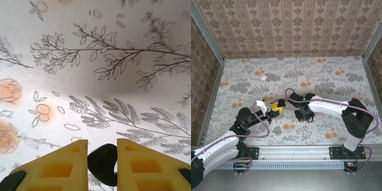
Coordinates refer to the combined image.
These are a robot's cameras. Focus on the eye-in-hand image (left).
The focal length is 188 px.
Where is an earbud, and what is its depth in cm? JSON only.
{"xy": [102, 165], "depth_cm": 9.0}
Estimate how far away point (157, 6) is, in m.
0.102
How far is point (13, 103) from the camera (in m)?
0.123
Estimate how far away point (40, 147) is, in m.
0.136
